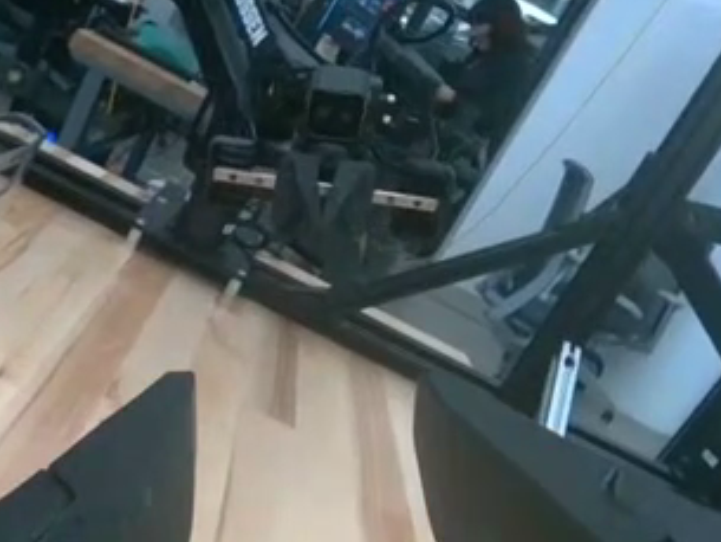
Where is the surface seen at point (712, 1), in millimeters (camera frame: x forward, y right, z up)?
(3299, 1384, 1076)

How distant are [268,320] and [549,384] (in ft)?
0.912

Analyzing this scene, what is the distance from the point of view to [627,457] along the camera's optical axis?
0.867m

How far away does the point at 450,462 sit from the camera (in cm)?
9.5

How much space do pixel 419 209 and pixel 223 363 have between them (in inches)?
7.63

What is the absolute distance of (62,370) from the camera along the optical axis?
1.512ft

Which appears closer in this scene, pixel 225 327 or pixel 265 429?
pixel 265 429

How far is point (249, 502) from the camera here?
446mm

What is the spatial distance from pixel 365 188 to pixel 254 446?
211mm

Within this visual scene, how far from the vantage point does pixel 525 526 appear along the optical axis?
0.255ft

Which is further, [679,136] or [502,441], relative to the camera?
[679,136]

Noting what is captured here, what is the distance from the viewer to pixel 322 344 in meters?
0.757

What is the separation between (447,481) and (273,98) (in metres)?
0.617

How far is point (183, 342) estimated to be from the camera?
1.940 ft

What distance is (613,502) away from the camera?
0.072 metres

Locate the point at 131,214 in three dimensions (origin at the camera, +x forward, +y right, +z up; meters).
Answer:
(0.748, -0.231, 0.057)

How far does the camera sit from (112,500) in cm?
6.5

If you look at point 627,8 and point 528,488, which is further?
point 627,8

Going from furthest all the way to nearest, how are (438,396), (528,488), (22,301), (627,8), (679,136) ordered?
(627,8) → (679,136) → (22,301) → (438,396) → (528,488)

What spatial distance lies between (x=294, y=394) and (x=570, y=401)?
0.295 m

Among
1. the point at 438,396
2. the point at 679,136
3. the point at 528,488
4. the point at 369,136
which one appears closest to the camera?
the point at 528,488

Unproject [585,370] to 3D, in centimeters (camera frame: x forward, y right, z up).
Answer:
(79.2, 21.6, -9.8)

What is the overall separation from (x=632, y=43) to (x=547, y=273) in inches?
112.95
